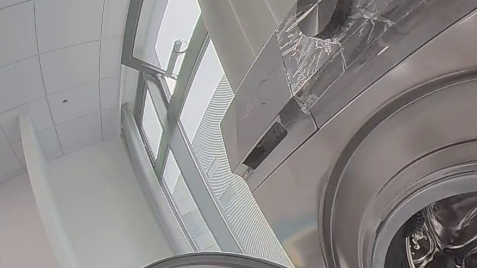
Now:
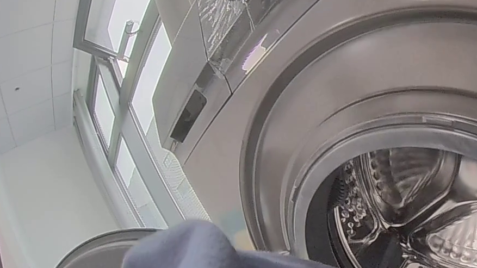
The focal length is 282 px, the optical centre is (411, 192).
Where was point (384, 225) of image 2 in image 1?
[440, 246]
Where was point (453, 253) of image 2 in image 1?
out of view
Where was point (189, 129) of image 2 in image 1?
[264, 157]
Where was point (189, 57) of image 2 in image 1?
[268, 90]
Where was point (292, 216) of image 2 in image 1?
[373, 247]
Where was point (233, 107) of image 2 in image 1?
[317, 142]
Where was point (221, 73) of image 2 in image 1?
[307, 109]
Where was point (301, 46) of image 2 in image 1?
[397, 90]
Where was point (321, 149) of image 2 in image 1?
[411, 187]
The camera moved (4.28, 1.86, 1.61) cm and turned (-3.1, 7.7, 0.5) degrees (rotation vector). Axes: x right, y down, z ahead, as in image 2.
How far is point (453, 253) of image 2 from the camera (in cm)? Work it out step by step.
Same point in image 1: out of view, so can't triangulate
Depth ≈ 59.2 cm
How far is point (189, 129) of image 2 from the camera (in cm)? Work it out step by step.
Same point in image 1: (264, 157)
Lens distortion: too large to triangulate
Depth ≈ 29.2 cm
